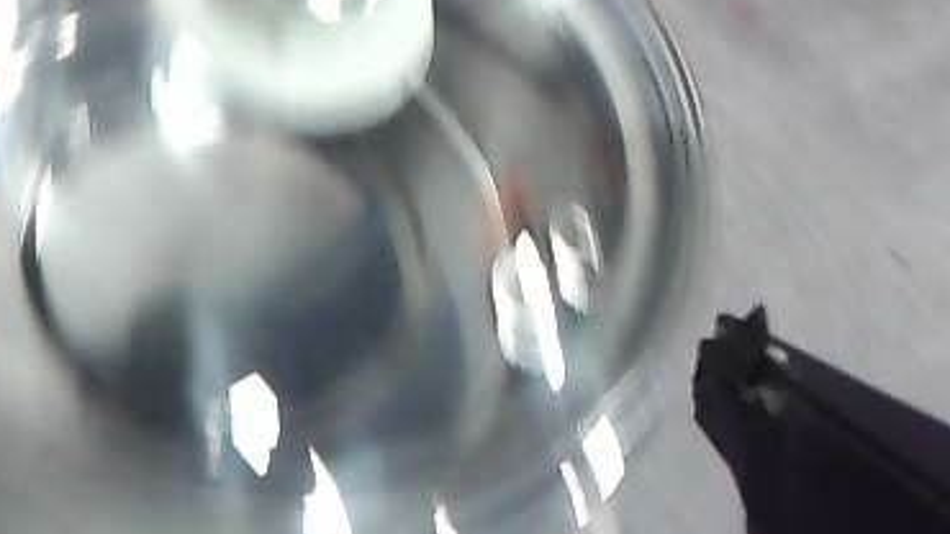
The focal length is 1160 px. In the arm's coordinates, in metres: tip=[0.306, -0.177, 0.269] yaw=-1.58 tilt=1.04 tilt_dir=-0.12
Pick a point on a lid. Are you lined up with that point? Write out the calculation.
Lid: at (168, 263)
Where the gripper would land if lowered vertically: below the image
Gap right in the image ≈ -0.010 m
Gap up in the image ≈ 0.150 m
Image right, in the arm's axes = (cos(yaw), sin(yaw)) = (cos(-1.58), sin(-1.58)) = (-0.009, -1.000)
Image up, in the arm's axes = (-sin(yaw), cos(yaw)) = (1.000, -0.009)
Move = gap right × image right + gap up × image up = -0.010 × (-0.009, -1.000) + 0.150 × (1.000, -0.009) = (0.150, 0.009) m
Goal = tip + move = (0.306, -0.177) + (0.150, 0.009) = (0.456, -0.168) m
Length of the move = √(0.150² + 0.009²) = 0.150 m
Lined up (within 0.02 m)? 0.150 ≥ 0.02, so no
